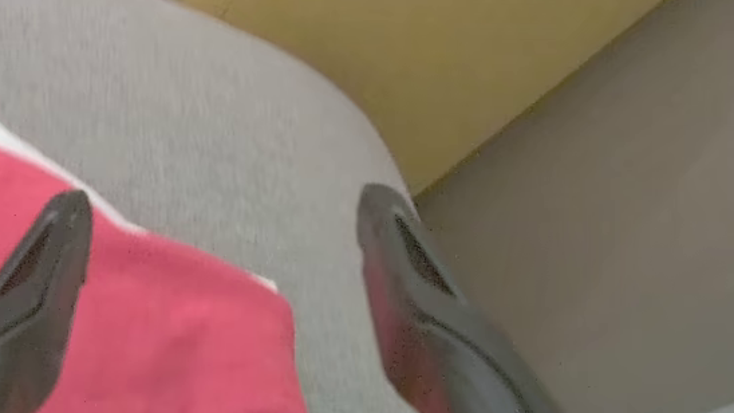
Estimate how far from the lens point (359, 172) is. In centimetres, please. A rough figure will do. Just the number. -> 36
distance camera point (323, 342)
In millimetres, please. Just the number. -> 264
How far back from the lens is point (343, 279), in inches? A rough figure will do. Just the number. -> 12
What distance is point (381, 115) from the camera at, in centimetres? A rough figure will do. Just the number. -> 54
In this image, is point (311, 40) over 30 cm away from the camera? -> yes
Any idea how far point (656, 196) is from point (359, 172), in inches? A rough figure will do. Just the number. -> 10
